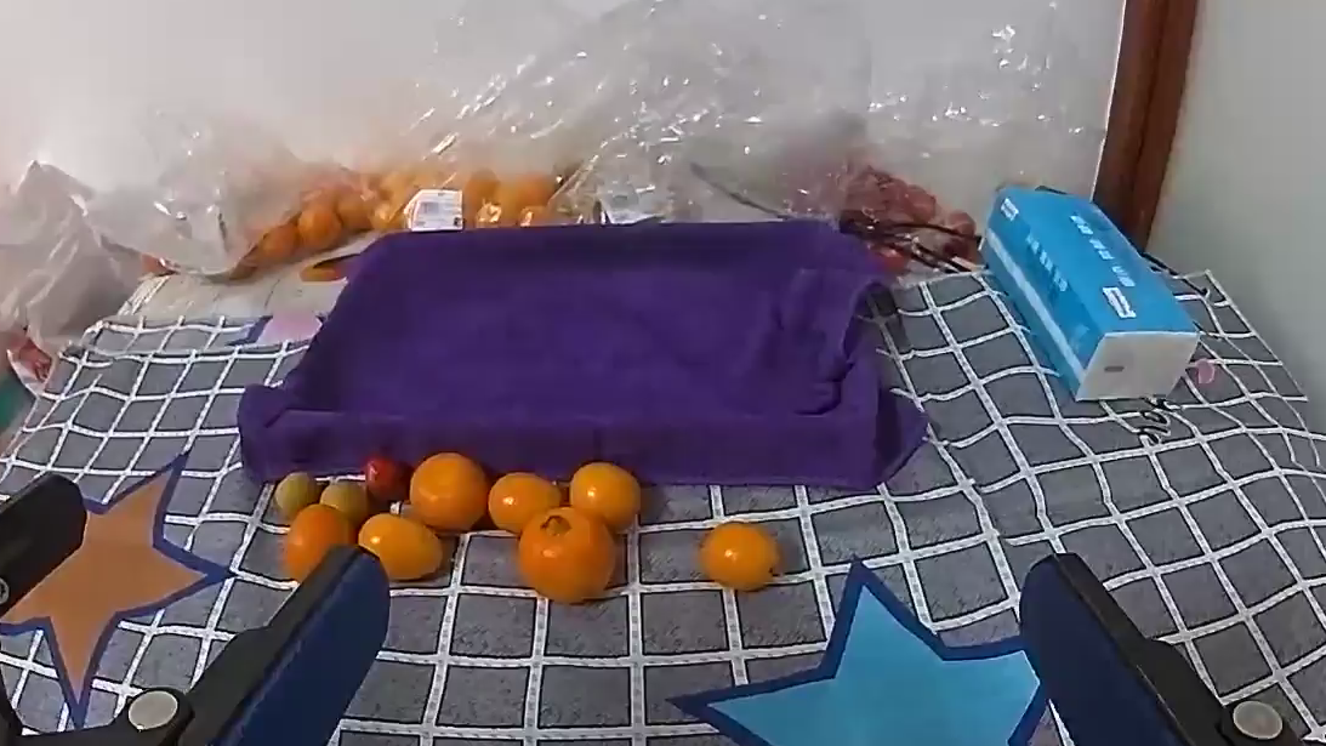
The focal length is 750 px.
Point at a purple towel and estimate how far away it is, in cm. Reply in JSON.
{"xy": [687, 354], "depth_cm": 45.8}
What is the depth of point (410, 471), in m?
0.373
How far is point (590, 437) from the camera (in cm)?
36.6
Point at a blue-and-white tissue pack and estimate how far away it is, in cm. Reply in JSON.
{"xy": [1098, 311], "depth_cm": 39.1}
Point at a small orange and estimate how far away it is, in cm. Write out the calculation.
Location: (565, 552)
Endpoints: (518, 555), (614, 555)
Apparent span = 614 - 518 = 96 px
Actual span ≈ 4.2 cm
Distance from the camera = focal length × actual span / apparent span = 750 × 4.2 / 96 = 32.8 cm
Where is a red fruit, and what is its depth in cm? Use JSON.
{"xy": [383, 476], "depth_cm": 36.0}
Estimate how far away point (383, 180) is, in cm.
60.0
